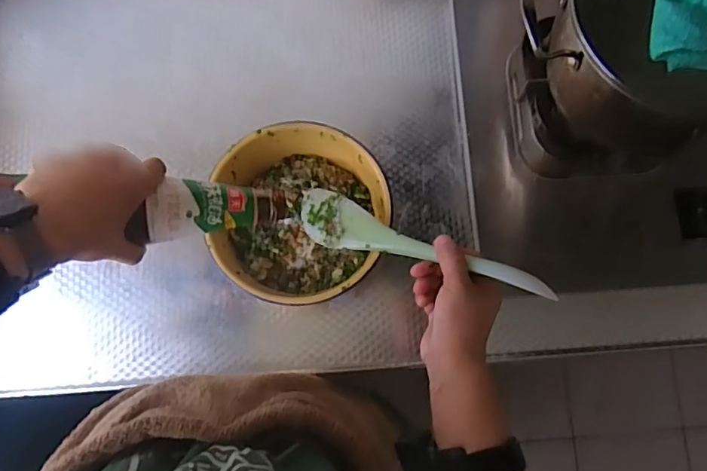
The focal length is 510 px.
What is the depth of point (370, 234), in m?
0.495
